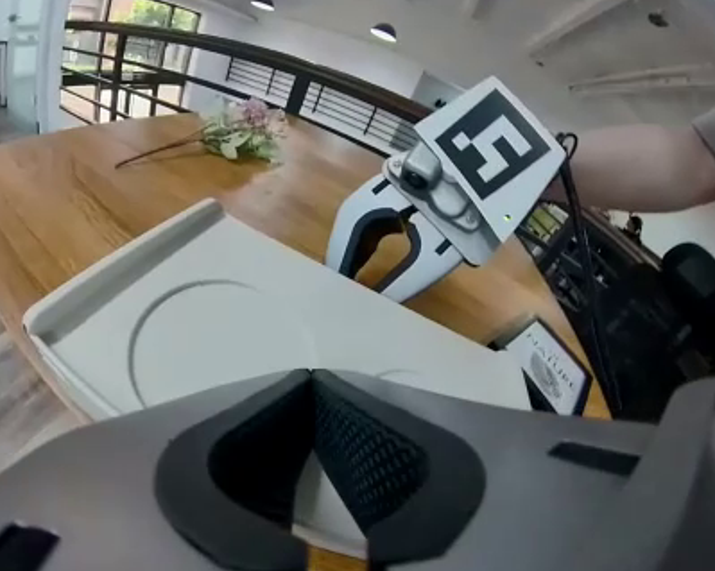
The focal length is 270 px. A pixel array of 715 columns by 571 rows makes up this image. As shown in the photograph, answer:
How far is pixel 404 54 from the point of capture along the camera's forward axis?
434.5 cm

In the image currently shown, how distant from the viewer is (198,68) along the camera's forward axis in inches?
175.49

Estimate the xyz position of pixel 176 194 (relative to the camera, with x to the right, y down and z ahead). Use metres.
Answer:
(-0.219, -0.107, 0.268)

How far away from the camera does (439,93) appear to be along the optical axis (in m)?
4.958

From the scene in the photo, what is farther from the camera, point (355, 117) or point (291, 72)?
point (355, 117)

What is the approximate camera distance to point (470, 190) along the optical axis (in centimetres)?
15.7

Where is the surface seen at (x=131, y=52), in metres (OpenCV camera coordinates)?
(-4.403, -4.561, 2.924)

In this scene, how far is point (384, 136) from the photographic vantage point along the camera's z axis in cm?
570.9

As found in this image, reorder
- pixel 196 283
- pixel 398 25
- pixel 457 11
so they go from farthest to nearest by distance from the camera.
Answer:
pixel 398 25, pixel 457 11, pixel 196 283

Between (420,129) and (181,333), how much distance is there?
0.187 metres

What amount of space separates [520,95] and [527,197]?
6578mm

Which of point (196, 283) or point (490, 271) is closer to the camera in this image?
point (196, 283)

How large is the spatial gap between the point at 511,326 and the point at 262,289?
389 mm

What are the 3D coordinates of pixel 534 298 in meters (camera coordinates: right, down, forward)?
(0.372, 0.036, 0.538)

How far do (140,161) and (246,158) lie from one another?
18.9cm

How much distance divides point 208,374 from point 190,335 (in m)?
0.021

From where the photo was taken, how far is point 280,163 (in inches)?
18.23

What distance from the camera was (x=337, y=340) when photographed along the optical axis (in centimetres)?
15.0

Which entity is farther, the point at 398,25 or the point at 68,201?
the point at 398,25

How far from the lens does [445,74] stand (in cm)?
449.7

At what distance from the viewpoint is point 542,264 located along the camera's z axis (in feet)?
3.413

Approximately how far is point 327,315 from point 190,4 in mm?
7276

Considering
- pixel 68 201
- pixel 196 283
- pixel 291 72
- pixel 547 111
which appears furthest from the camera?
pixel 547 111
